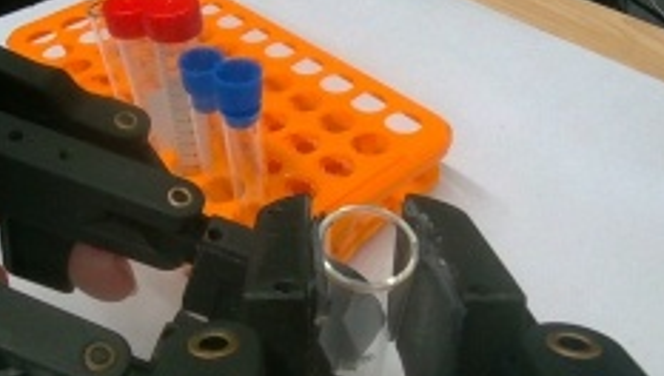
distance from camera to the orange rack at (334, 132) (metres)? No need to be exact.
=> Around 0.30 m.
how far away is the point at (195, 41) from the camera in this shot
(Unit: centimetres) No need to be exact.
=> Estimated at 22 cm.
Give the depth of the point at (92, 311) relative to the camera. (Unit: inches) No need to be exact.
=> Roughly 11 in.
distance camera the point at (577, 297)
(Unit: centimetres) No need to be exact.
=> I'd say 28 cm.
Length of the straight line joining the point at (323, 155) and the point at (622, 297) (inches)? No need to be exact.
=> 6 in
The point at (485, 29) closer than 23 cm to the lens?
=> No.
